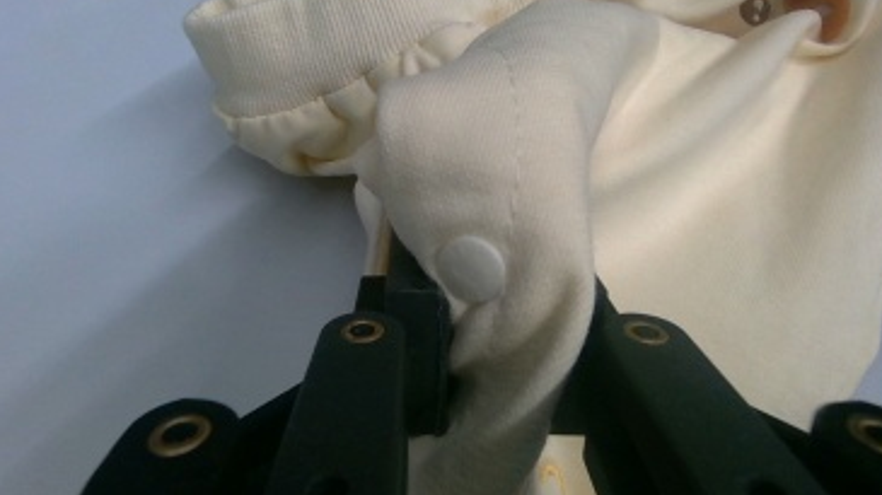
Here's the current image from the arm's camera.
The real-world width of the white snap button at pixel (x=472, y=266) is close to 1.0 cm.
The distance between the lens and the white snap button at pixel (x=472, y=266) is 7.8 cm.
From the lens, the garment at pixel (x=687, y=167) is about 12.8 cm away.
